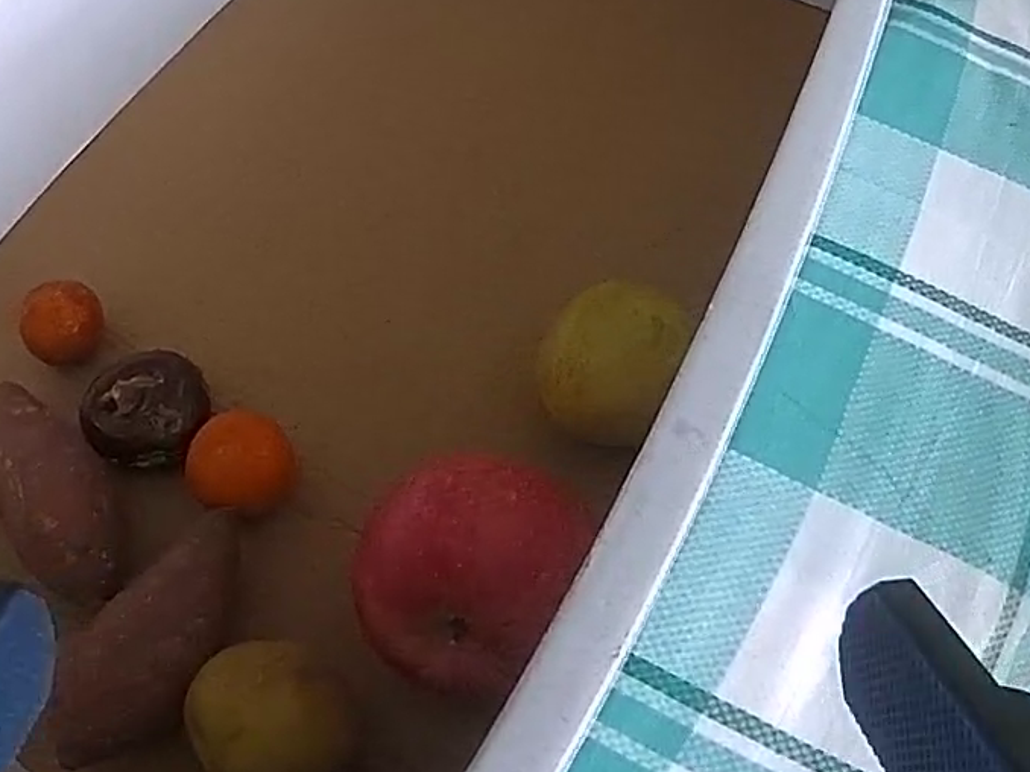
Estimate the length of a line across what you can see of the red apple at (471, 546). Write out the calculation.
Real span ≈ 6.4 cm
Opposite edges: (402, 674), (519, 460)
Span in pixels = √((519 − 402)² + (674 − 460)²) = 244 px
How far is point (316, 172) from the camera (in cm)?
37.0
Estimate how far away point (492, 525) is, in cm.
22.2
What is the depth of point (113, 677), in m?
0.23
